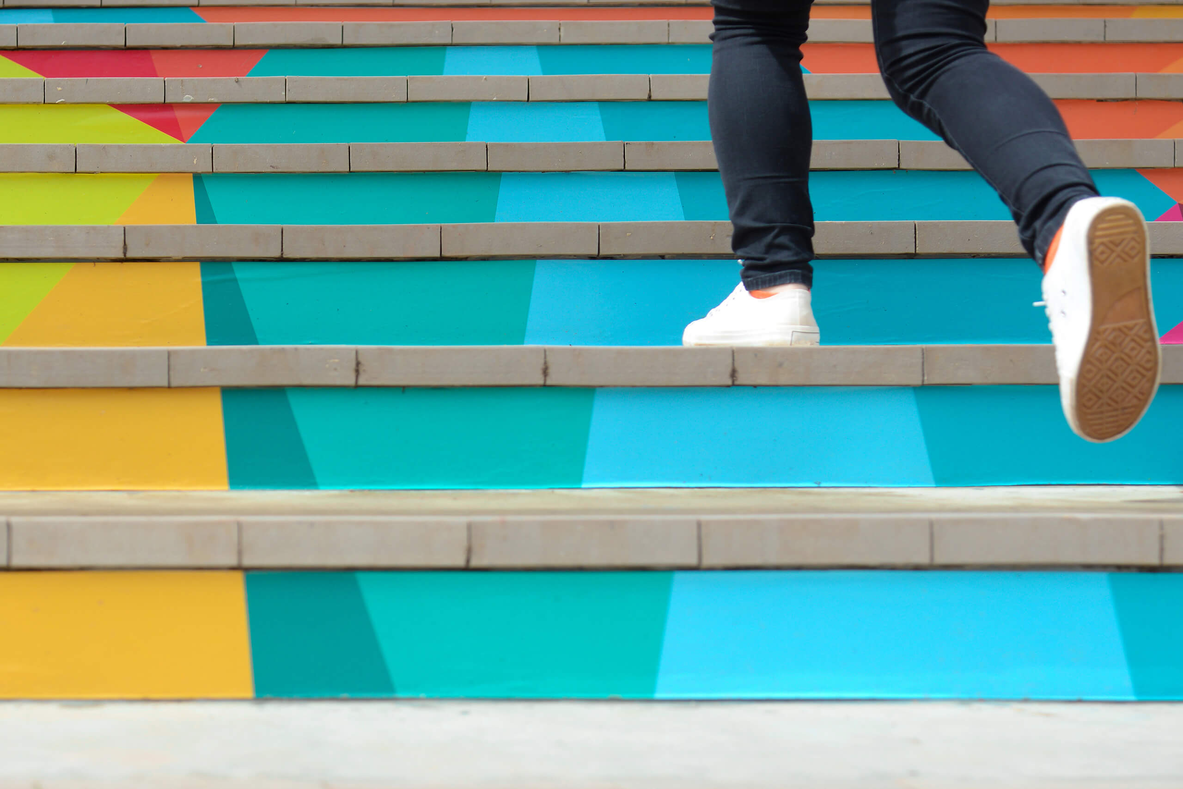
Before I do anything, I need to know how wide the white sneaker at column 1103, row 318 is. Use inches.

4.1

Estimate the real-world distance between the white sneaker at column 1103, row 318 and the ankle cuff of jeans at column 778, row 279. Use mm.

403

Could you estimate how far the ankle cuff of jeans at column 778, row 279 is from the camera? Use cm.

183.6

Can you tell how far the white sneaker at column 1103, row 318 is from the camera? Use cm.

155.9

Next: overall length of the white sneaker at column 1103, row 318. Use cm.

23.9

